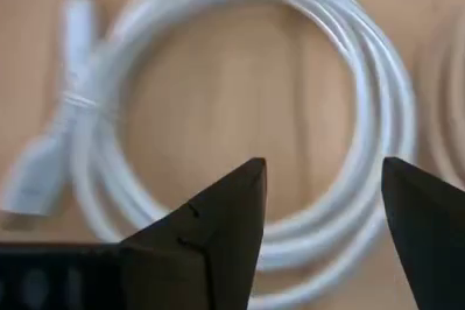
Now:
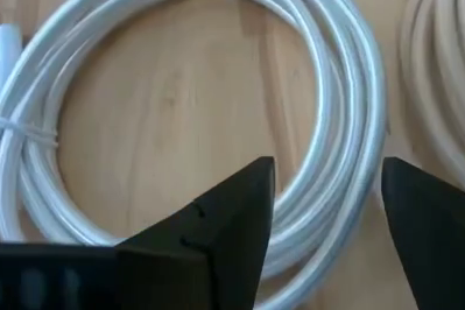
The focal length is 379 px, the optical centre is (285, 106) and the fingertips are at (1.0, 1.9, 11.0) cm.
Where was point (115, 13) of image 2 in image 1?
[179, 14]
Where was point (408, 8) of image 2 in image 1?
[428, 37]
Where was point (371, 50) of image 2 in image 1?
[402, 78]
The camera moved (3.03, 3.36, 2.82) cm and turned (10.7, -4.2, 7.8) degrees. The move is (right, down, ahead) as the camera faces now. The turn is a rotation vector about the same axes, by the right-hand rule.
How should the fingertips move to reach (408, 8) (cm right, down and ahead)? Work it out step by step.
In image 1: (428, 37)
Lens distortion: small
Without the rotation = (428, 37) rotated by (-10.7, 4.2, -7.8) degrees = (451, 87)
Shift in y = 87 − 8 = 79 px
Pixels from centre = 87 − 106 = -19 px
Depth = (focal length × move down − pixels from centre × move ahead) ÷ shift = (379 × 3.36 − (-19) × 2.82) ÷ 79 = (1273.44 − (-53.58)) ÷ 79 = 1327.02 ÷ 79 = 16.8 cm
Right of the camera = (x − centre x) × depth ÷ focal length = (408 − 285) × 16.8 ÷ 379 = 5.5 cm
Down from the camera = (y − centre y) × depth ÷ focal length = (8 − 106) × 16.8 ÷ 379 = -4.3 cm
Offset = (right, down, depth) − fingertips = (5.5, -4.3, 16.8) − (1.0, 1.9, 11.0) = (4.5, -6.2, 5.8) cm
Between the fingers? no
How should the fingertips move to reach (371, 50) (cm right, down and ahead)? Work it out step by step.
In image 1: (402, 78)
Lens distortion: small
Without the rotation = (402, 78) rotated by (-10.7, 4.2, -7.8) degrees = (433, 131)
Shift in y = 131 − 50 = 81 px
Pixels from centre = 131 − 106 = 25 px
Depth = (focal length × move down − pixels from centre × move ahead) ÷ shift = (379 × 3.36 − 25 × 2.82) ÷ 81 = (1273.44 − 70.5) ÷ 81 = 1202.94 ÷ 81 = 14.9 cm
Right of the camera = (x − centre x) × depth ÷ focal length = (371 − 285) × 14.9 ÷ 379 = 3.4 cm
Down from the camera = (y − centre y) × depth ÷ focal length = (50 − 106) × 14.9 ÷ 379 = -2.2 cm
Offset = (right, down, depth) − fingertips = (3.4, -2.2, 14.9) − (1.0, 1.9, 11.0) = (2.4, -4.1, 3.9) cm
Between the fingers? no
